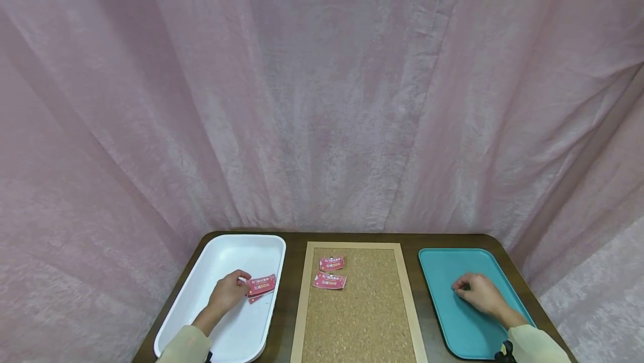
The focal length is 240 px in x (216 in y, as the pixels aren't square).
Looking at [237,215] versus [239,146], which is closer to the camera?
[239,146]

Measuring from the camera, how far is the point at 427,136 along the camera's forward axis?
1.837ft

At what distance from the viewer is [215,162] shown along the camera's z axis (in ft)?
2.147

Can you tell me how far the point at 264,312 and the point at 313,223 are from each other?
316 millimetres

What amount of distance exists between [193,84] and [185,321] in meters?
0.633

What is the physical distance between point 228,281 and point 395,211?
0.514m

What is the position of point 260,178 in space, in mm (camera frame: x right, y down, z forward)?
(-181, -5, 678)

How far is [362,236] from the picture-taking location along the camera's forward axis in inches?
32.91

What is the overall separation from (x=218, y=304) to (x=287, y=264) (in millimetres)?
263

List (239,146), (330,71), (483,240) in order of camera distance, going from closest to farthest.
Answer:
(330,71), (239,146), (483,240)

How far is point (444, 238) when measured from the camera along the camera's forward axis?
82.6cm

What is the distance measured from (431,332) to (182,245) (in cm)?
75.3

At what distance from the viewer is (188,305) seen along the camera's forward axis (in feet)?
2.076

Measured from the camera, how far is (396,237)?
2.701 feet

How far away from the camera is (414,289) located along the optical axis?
2.198 ft

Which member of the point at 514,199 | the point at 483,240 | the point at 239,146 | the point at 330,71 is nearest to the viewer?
the point at 330,71

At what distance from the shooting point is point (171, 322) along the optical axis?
1.923 feet

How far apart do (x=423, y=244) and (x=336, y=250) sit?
28.6 centimetres

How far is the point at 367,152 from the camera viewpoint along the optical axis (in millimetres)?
597

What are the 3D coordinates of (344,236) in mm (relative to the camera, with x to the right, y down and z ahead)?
(68, 215, 839)

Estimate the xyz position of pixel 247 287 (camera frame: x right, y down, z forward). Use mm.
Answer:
(-207, 318, 649)

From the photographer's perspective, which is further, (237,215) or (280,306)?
(237,215)

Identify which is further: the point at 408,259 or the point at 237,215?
the point at 237,215
